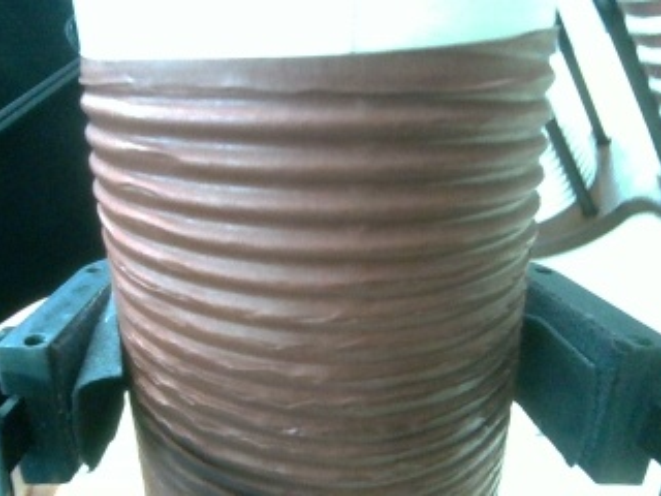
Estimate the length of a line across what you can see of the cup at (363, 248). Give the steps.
Real size: about 6.2 cm
Endpoints: (108, 248), (529, 248)
Apparent size = 529 - 108 = 421 px
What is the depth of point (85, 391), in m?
0.066
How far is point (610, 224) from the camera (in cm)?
23.6
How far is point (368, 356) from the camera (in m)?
0.057
